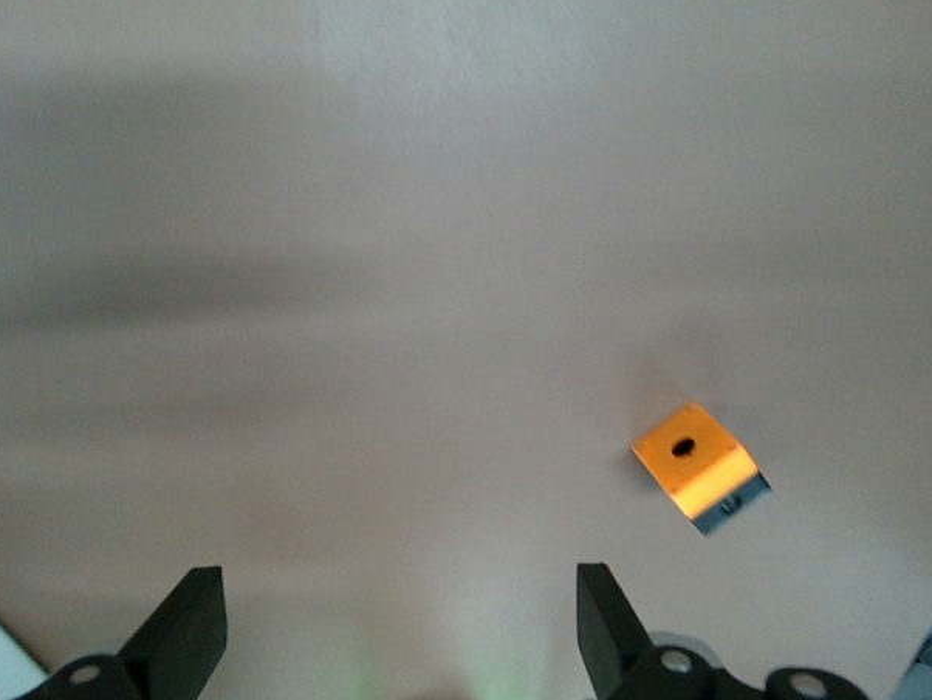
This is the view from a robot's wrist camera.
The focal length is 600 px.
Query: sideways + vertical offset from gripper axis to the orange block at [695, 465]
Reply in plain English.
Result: To center the orange block at [695, 465] on the tool axis, the gripper moves 22.8 cm right and 7.1 cm down.
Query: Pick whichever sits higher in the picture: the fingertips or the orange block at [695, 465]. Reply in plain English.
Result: In the picture, the orange block at [695, 465] appears higher than the fingertips.
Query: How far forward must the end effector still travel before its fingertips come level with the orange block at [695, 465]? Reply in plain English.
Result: The approach-axis offset between the TCP and the orange block at [695, 465] is 32.8 cm.
